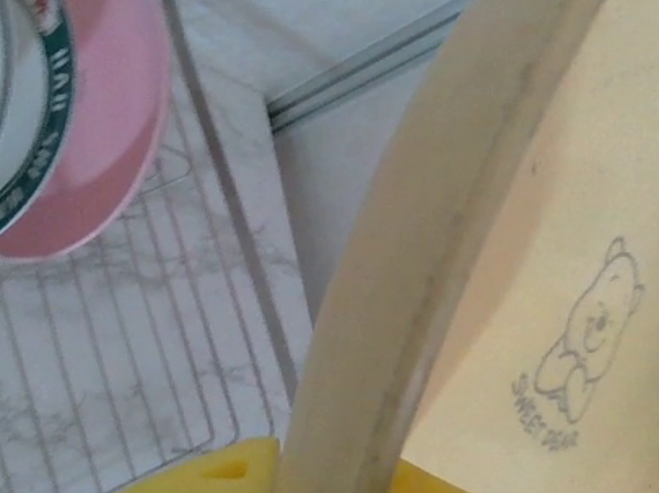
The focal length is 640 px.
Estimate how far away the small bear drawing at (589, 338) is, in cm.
14.2
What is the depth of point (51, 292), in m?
0.47
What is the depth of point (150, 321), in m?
0.54
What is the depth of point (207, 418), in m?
0.56
